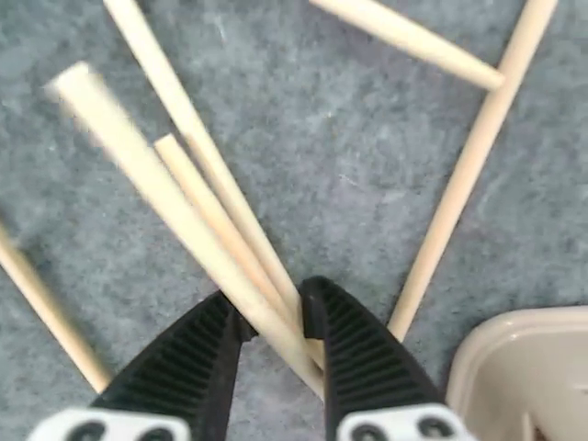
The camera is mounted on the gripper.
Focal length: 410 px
Prompt: The point at column 205, row 288 is it farther from camera than the point at column 315, row 80?
(A) Yes
(B) No
Response: (A)

Prompt: Quick check: how far is the point at column 205, row 288 from the point at column 15, row 142?
(A) 9.0 cm
(B) 3.9 cm
(C) 5.9 cm
(D) 2.5 cm
Response: (C)

Prompt: how far away is the point at column 312, row 422 from the point at column 118, row 184
(A) 5.1 cm
(B) 2.7 cm
(C) 9.8 cm
(D) 1.4 cm
Response: (C)

Prompt: Let me know the depth of the point at column 15, row 142.
(A) 6.3 cm
(B) 9.9 cm
(C) 4.1 cm
Response: (B)

Prompt: Estimate the true distance between the point at column 315, row 80 and the point at column 130, row 205.
(A) 5.6 cm
(B) 3.8 cm
(C) 2.5 cm
(D) 1.7 cm
Response: (A)

